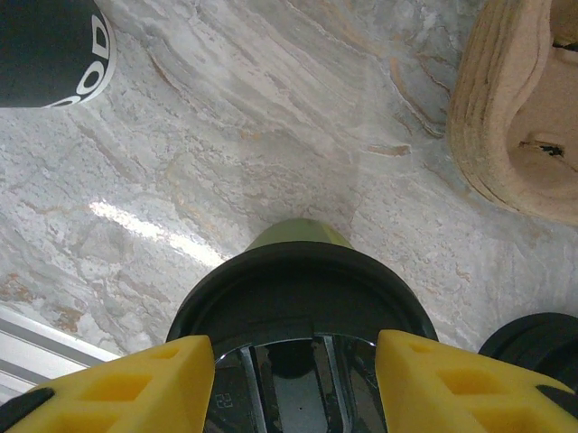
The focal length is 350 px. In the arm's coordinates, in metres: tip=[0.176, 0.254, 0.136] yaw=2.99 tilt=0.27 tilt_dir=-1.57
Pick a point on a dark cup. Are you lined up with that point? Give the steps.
Dark cup: at (57, 42)
Where the gripper would land: (294, 347)
Gap right in the image: about -0.095 m
Gap up in the image: about 0.098 m
Image right, in the arm's axes = (cos(yaw), sin(yaw)) = (cos(2.99), sin(2.99)) = (-0.989, 0.151)
Image up, in the arm's axes = (-sin(yaw), cos(yaw)) = (-0.151, -0.989)
Move = gap right * image right + gap up * image up = -0.095 * (-0.989, 0.151) + 0.098 * (-0.151, -0.989) = (0.079, -0.111) m
New position = tip + move = (0.176, 0.254) + (0.079, -0.111) = (0.255, 0.143) m
Distance to move = sqrt(0.079^2 + (-0.111)^2) = 0.136 m
Lined up (within 0.02 m)? 0.136 >= 0.02, so no
